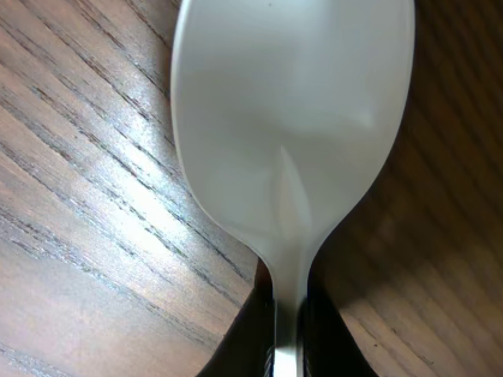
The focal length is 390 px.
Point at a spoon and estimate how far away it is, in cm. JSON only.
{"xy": [295, 35], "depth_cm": 6.3}
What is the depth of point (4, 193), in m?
0.081
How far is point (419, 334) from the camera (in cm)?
10.2
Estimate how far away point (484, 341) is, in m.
0.104
